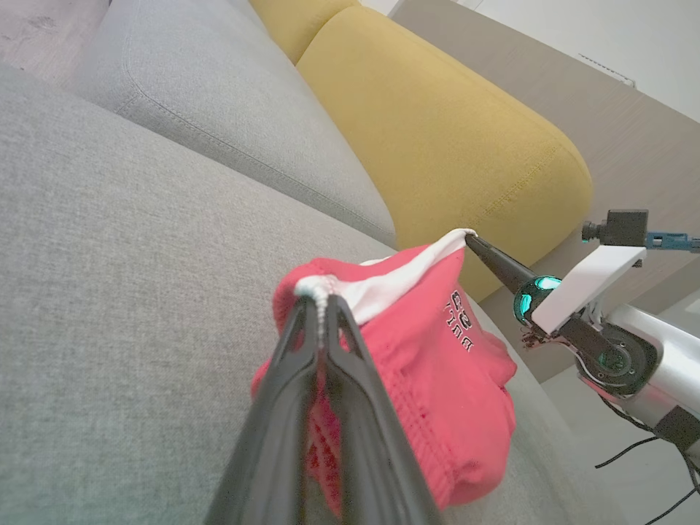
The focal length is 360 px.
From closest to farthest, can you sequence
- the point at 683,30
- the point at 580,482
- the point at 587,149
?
the point at 580,482 → the point at 587,149 → the point at 683,30

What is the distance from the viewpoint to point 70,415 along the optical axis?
93 mm

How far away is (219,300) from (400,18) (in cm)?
182.8

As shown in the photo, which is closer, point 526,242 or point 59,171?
point 59,171

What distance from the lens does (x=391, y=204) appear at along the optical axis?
2.721 ft

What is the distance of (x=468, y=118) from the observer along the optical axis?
0.79 metres

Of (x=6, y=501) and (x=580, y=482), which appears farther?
(x=580, y=482)

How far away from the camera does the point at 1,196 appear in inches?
4.83

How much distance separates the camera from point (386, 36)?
3.671 feet

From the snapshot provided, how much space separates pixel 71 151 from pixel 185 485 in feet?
0.55

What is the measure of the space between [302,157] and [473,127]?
407mm

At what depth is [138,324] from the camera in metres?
0.13

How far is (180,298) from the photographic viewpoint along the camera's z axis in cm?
15.0

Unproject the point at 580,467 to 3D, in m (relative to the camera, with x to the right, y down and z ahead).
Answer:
(0.262, 0.234, 0.407)

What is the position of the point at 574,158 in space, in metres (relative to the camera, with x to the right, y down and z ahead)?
(0.418, -0.194, 0.703)

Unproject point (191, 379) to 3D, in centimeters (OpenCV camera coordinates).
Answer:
(-6.0, 4.4, 12.8)

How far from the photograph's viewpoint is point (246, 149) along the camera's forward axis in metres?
0.47

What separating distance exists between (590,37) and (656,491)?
1370 mm

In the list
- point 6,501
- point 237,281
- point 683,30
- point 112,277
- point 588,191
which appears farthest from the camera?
point 683,30

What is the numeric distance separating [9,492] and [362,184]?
675 mm

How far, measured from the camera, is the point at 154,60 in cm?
43.3

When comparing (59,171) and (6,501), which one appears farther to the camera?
(59,171)

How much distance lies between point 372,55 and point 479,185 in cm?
63.8
